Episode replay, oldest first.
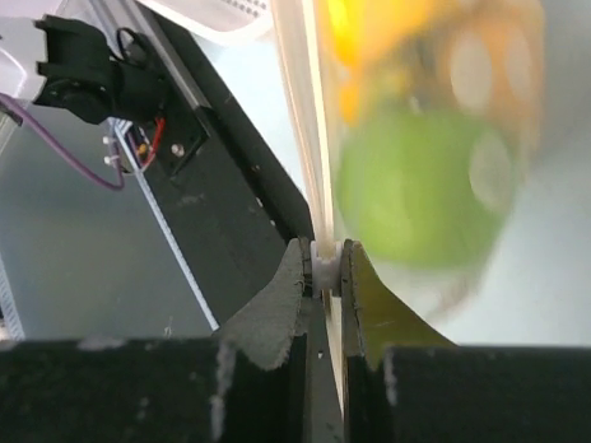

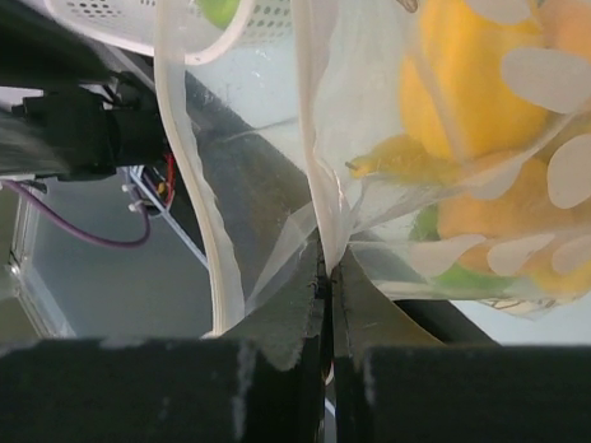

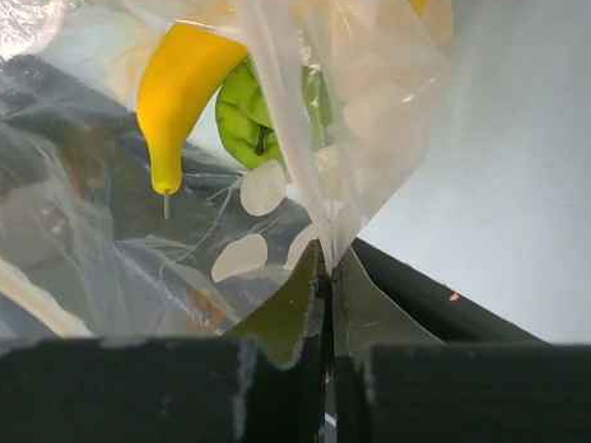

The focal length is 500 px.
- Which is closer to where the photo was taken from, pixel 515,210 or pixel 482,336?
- Pixel 515,210.
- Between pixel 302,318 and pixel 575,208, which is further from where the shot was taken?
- Pixel 575,208.
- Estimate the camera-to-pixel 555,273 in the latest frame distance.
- 264 millimeters.
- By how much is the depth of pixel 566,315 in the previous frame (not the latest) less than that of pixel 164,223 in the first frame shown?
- 264 millimeters.
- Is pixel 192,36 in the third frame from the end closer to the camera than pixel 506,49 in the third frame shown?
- No.
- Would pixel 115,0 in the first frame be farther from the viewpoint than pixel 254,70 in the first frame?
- Yes.
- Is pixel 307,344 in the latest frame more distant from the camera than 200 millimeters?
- No.
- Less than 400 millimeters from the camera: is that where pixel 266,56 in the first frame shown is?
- No.
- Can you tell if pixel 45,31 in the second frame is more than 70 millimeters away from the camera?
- Yes.
